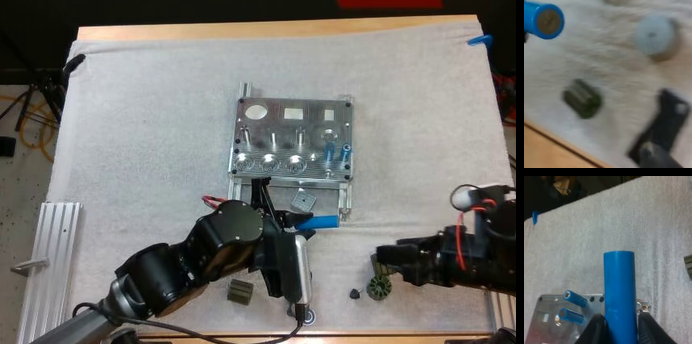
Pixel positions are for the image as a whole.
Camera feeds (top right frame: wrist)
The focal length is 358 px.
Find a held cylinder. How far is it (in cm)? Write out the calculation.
Location: (534, 19)
Endpoints: (529, 33), (534, 2)
Apparent size = √((534 − 529)² + (33 − 2)²) = 31 px
True size ≈ 1.7 cm
Distance from the camera = focal length × true size / apparent size = 358 × 1.7 / 31 = 19.6 cm
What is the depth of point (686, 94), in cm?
41.1
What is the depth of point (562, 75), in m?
0.539
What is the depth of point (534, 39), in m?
0.596
